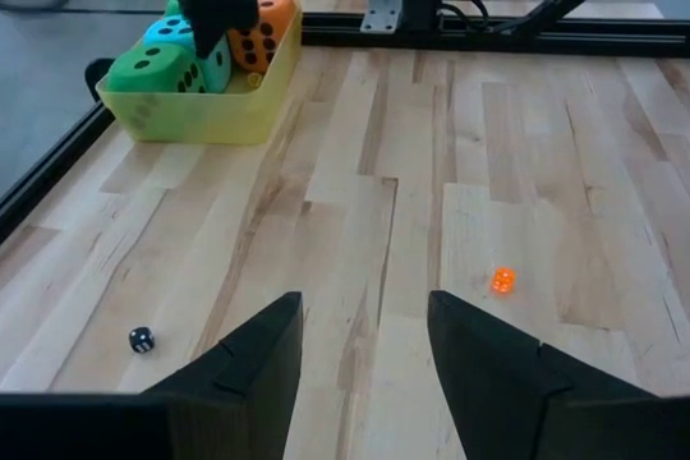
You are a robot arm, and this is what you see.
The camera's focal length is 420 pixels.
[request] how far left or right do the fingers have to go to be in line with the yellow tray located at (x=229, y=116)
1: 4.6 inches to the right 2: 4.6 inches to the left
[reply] 2
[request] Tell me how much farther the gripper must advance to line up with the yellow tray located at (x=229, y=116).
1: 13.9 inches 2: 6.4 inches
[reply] 1
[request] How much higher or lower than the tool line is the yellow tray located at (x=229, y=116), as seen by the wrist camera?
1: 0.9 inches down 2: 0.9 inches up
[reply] 2
